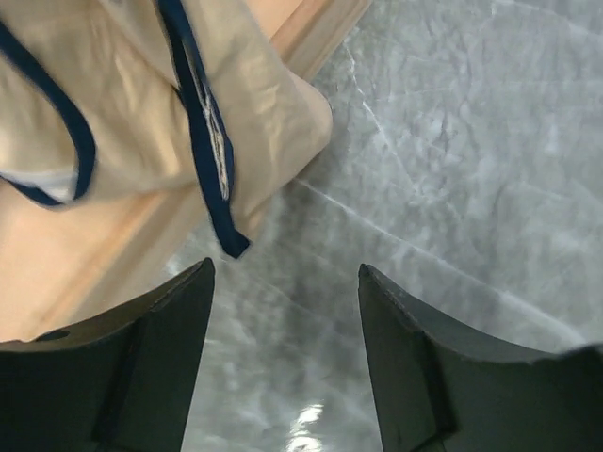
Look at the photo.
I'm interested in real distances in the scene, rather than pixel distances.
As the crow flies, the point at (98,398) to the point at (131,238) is 17.3cm.
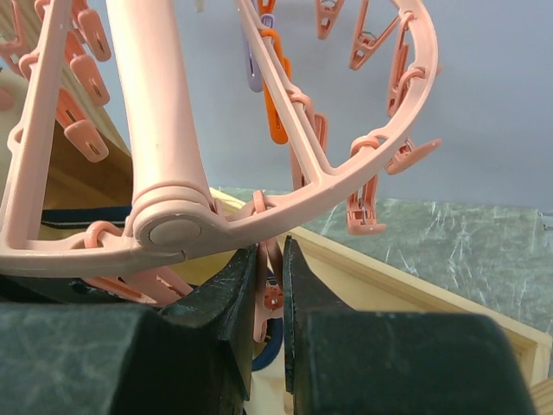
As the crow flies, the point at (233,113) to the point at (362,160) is 44.2cm.
